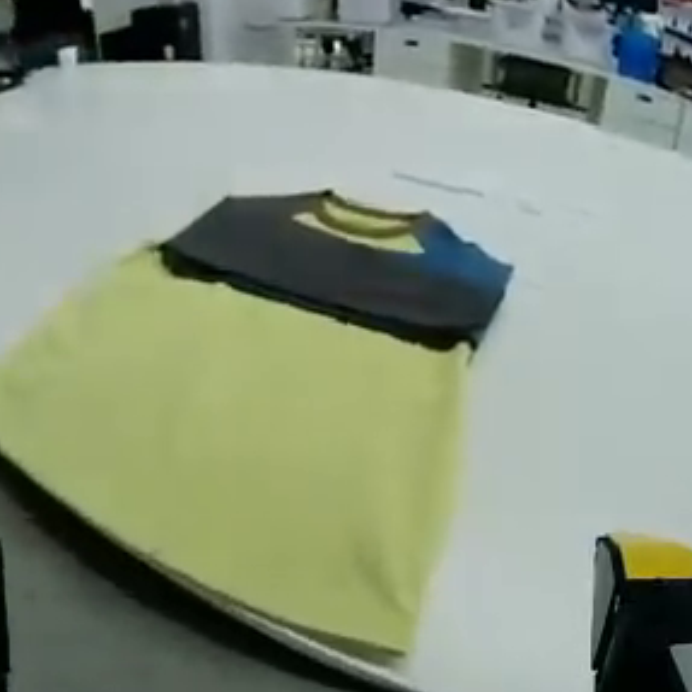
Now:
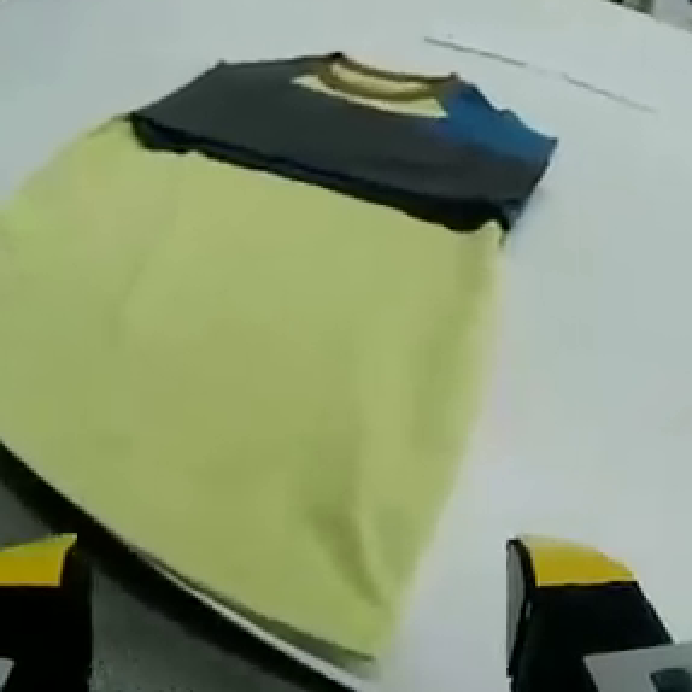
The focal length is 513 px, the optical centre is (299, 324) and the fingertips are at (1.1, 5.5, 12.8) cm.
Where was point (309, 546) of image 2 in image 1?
[349, 579]
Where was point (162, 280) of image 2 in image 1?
[209, 393]
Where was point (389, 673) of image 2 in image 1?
[414, 664]
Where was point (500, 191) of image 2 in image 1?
[467, 317]
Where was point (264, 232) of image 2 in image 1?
[285, 354]
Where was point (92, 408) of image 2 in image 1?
[159, 490]
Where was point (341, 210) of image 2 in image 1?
[342, 336]
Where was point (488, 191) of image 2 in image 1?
[458, 318]
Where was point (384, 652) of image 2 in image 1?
[411, 648]
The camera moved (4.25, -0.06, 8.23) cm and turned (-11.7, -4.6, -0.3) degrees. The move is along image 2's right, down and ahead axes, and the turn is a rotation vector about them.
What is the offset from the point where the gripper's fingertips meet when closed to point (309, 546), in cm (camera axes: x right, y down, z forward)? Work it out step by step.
In image 1: (349, 579)
Lens distortion: too large to triangulate
Depth by eye ≈ 18.2 cm
Right of the camera ≈ 0.4 cm
Down from the camera ≈ 8.5 cm
From the fingertips = (right, down, depth) - fingertips = (0.4, 8.5, 18.2) - (1.1, 5.5, 12.8) = (-0.7, 3.0, 5.4) cm
Between the fingers? no
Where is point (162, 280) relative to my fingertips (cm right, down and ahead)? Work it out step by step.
In image 1: (209, 393)
Lens distortion: small
With the camera's turn undone = (209, 393) rotated by (11.7, 4.6, 0.3) degrees = (251, 287)
Shift in x = 251 - 162 = 89 px
Pixels from centre = 251 - 299 = -48 px
Depth = (focal length * move right - pixels from centre * move ahead) / shift = (513 * 4.25 - (-48) * 8.23) / 89 = (2180.25 - (-395.04)) / 89 = 2575.29 / 89 = 28.9 cm
Right of the camera ≈ -7.9 cm
Down from the camera ≈ -2.5 cm
From the fingertips = (right, down, depth) - fingertips = (-7.9, -2.5, 28.9) - (1.1, 5.5, 12.8) = (-9.0, -8.0, 16.1) cm
Between the fingers? no
